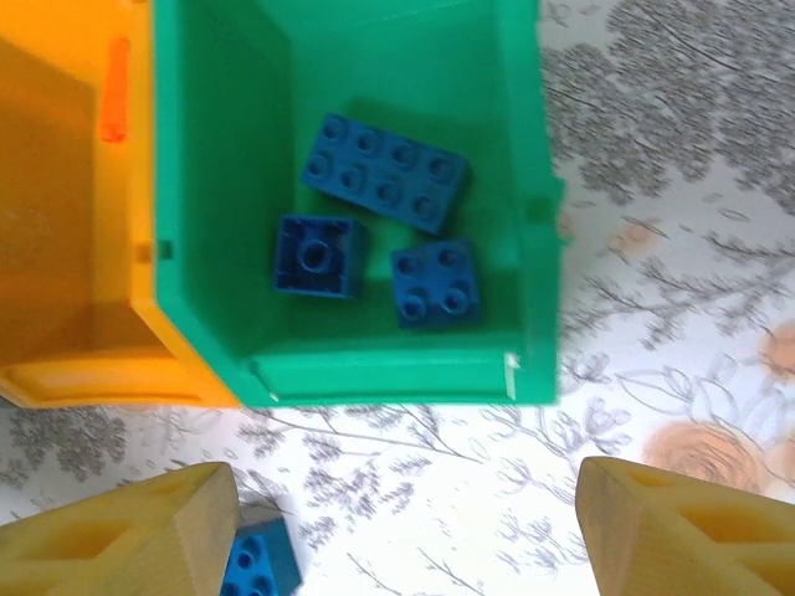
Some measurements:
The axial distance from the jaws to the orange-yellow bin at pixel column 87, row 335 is 14.9 centimeters.
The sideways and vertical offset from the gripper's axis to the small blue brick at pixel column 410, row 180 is 0.3 centimeters right and 3.3 centimeters up.
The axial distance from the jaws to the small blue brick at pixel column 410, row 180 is 12.1 centimeters.
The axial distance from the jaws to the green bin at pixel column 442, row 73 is 16.1 centimeters.
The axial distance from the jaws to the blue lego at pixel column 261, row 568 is 6.6 centimeters.
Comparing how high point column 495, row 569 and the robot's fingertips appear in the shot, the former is lower.
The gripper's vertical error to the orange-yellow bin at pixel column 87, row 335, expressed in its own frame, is 5.2 centimeters down.
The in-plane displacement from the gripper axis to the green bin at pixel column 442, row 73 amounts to 1.8 centimeters right and 7.1 centimeters up.
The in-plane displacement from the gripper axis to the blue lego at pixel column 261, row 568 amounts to 5.9 centimeters left and 11.7 centimeters down.
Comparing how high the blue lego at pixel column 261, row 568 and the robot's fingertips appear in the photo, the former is lower.
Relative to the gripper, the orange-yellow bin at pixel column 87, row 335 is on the left.
